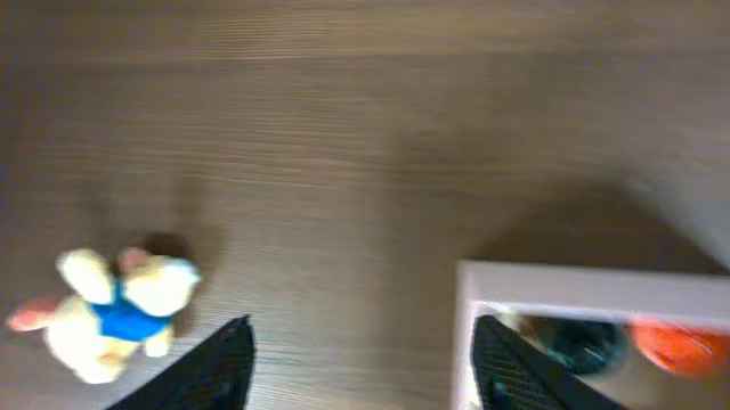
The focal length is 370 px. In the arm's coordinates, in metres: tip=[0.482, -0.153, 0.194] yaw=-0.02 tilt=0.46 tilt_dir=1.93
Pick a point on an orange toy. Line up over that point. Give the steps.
Orange toy: pixel (688, 351)
Spot straight below the gripper: (410, 241)
Offset right in the picture ≈ 0.176 m
Offset up in the picture ≈ -0.060 m
Picture right, in the arm's axes = (cos(yaw), sin(yaw)) = (cos(-0.02), sin(-0.02)) = (1.000, -0.020)
Picture up, in the arm's axes = (-sin(yaw), cos(yaw)) = (0.020, 1.000)
Move = offset right * picture right + offset up * picture up = 0.176 * (1.000, -0.020) + (-0.060) * (0.020, 1.000) = (0.175, -0.064) m
Target = tip + move = (0.482, -0.153) + (0.175, -0.064) = (0.657, -0.217) m
Distance to move = sqrt(0.175^2 + (-0.064)^2) = 0.186 m
Already lined up (within 0.02 m)? 0.186 >= 0.02, so no
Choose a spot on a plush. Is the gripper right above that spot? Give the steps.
Plush: pixel (112, 318)
Spot straight below the gripper: (410, 241)
Offset right in the picture ≈ -0.226 m
Offset up in the picture ≈ -0.061 m
Picture right, in the arm's axes = (cos(yaw), sin(yaw)) = (cos(-0.02), sin(-0.02)) = (1.000, -0.020)
Picture up, in the arm's axes = (-sin(yaw), cos(yaw)) = (0.020, 1.000)
Move = offset right * picture right + offset up * picture up = -0.226 * (1.000, -0.020) + (-0.061) * (0.020, 1.000) = (-0.227, -0.056) m
Target = tip + move = (0.482, -0.153) + (-0.227, -0.056) = (0.255, -0.209) m
Distance to move = sqrt((-0.227)^2 + (-0.056)^2) = 0.234 m
Lined up (within 0.02 m)? 0.234 >= 0.02, so no
